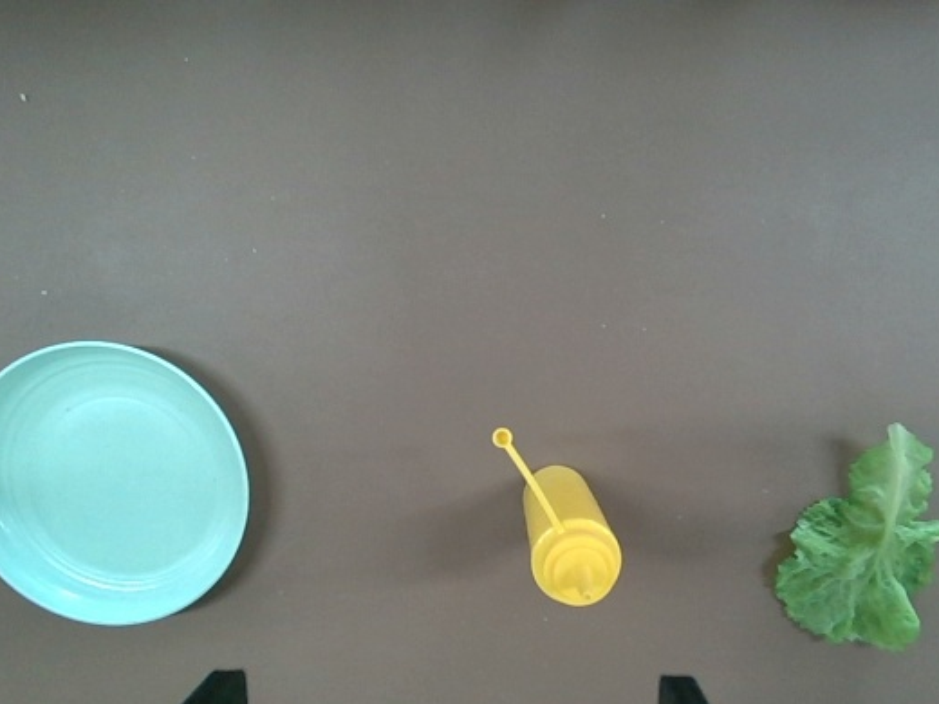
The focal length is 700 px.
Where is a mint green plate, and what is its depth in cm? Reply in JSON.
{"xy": [102, 479], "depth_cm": 49.3}
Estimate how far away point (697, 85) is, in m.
0.460
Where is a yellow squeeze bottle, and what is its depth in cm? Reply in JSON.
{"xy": [576, 555], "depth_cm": 35.4}
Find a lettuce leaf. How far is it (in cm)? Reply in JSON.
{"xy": [865, 549], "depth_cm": 49.2}
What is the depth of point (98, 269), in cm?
47.5
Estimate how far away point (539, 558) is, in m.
0.367
